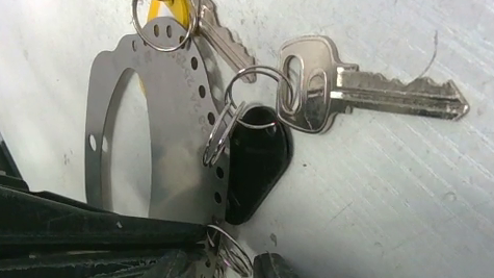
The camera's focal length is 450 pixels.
direction to move the black tag located at <261, 149> to reach the silver key located at <337, 87>, left or right: right
Along the image's vertical axis, the black tag located at <261, 149> is displaced from the silver key located at <337, 87> in this direction: down.
